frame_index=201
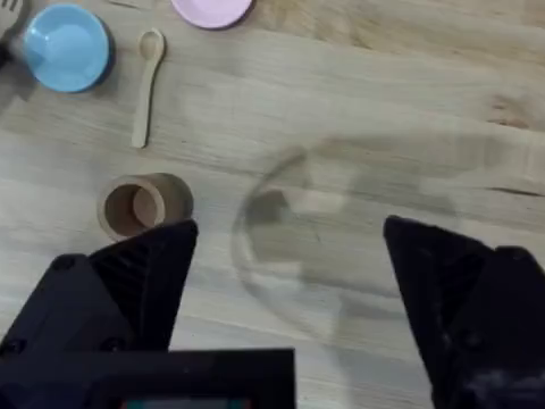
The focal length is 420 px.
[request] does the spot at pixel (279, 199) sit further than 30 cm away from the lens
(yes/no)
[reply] yes
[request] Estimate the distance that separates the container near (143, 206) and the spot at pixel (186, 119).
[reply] That's roughly 9.0 cm.
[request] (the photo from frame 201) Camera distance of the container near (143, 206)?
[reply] Around 38.4 cm.
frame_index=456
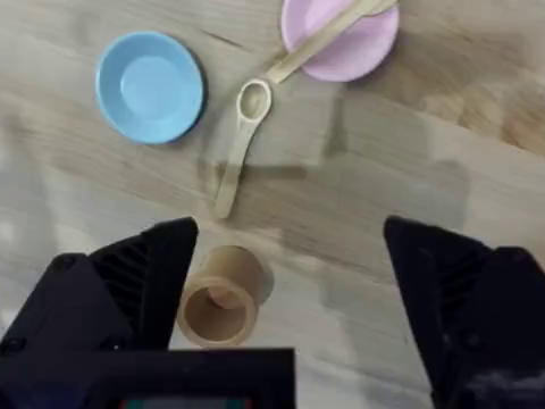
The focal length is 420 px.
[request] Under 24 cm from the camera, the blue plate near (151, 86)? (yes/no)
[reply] no
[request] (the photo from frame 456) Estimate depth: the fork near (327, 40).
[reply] It's 27.5 cm away.
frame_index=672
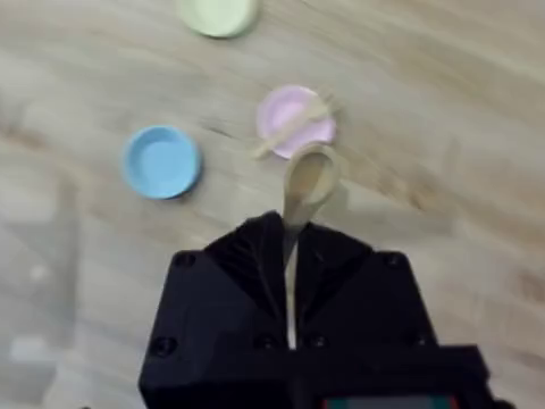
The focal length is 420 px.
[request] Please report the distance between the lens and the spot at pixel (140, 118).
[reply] Around 45.6 cm.
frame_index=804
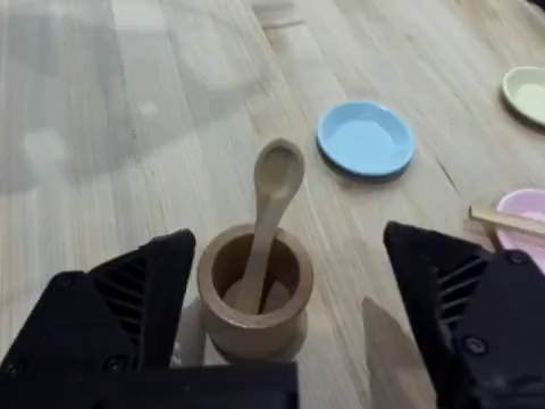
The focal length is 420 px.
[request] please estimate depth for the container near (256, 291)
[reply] Estimated at 22.8 cm.
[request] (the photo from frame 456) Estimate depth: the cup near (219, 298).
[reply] The depth is 33.3 cm.
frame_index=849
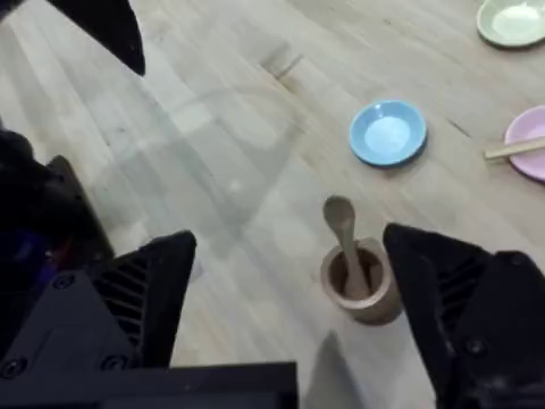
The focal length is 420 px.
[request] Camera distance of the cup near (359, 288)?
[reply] About 35.9 cm from the camera.
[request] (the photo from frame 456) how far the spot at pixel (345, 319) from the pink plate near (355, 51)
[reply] 21.5 cm
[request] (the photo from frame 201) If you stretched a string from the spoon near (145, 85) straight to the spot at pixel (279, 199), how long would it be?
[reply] Close to 16.4 cm.
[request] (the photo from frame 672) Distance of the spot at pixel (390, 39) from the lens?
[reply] 45.7 cm, roughly.
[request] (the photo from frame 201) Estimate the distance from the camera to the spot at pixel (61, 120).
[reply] The spot at pixel (61, 120) sits about 40.2 cm away.
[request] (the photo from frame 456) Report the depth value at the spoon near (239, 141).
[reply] 31.4 cm.
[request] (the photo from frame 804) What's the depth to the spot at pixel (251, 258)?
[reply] 22.5 cm or so.
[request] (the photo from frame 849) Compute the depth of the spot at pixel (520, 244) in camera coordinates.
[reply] Roughly 34.9 cm from the viewpoint.
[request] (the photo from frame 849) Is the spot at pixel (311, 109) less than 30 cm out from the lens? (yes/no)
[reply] no
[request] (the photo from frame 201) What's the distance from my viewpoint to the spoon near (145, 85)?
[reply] It's 39.0 cm away.
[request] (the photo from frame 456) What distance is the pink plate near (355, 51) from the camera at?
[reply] 28.7 cm from the camera.
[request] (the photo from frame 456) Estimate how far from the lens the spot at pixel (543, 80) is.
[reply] Somewhere near 28.9 cm.
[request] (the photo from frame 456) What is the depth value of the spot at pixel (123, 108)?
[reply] It's roughly 31.3 cm from the lens.
